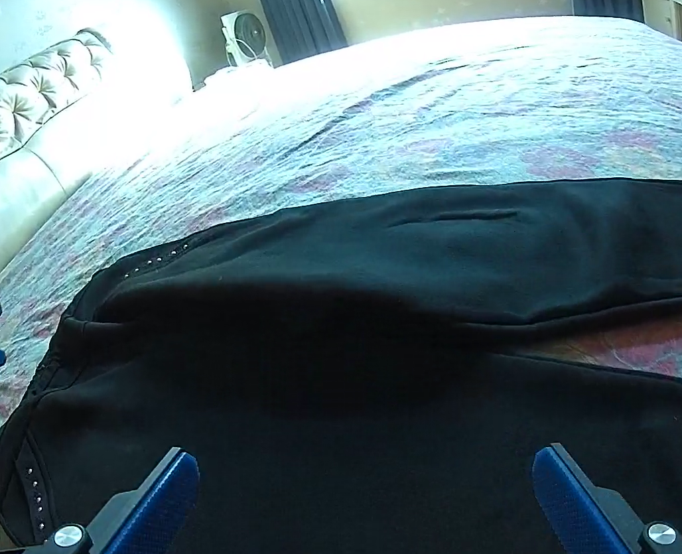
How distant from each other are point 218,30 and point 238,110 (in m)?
2.203

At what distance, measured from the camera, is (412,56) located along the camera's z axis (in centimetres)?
85.3

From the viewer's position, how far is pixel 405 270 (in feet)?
0.774

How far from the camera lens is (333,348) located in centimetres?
21.5

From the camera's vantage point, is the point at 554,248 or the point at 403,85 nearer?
the point at 554,248

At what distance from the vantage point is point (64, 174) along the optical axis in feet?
3.667

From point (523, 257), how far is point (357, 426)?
0.457 feet

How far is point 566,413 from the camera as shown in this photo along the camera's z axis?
5.91 inches

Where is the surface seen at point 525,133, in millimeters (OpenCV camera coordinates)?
(183, -152, 368)

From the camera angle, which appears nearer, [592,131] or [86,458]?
[86,458]

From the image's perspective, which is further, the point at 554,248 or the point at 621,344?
the point at 554,248

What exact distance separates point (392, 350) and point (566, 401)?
90 mm

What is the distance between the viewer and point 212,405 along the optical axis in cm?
21.9

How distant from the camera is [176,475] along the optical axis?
0.302ft

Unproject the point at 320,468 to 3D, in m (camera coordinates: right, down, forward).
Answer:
(-0.010, 0.086, 0.170)

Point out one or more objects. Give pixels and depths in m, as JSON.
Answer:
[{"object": "fan", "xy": [246, 36], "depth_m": 2.464}, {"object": "floral bedspread", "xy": [497, 117], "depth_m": 0.419}]

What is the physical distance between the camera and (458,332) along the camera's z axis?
0.193 m

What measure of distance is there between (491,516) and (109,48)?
6.500 ft
